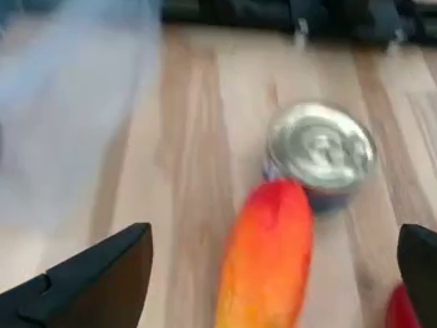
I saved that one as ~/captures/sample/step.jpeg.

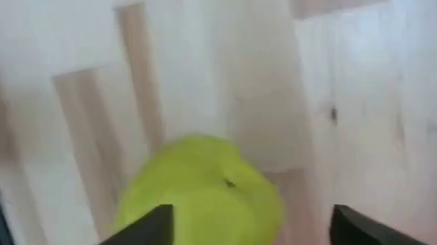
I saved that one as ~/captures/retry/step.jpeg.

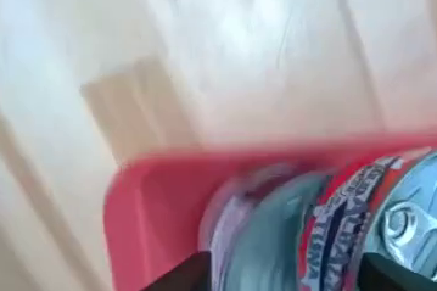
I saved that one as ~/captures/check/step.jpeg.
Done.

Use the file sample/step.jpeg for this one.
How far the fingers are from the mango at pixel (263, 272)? 0.132 metres
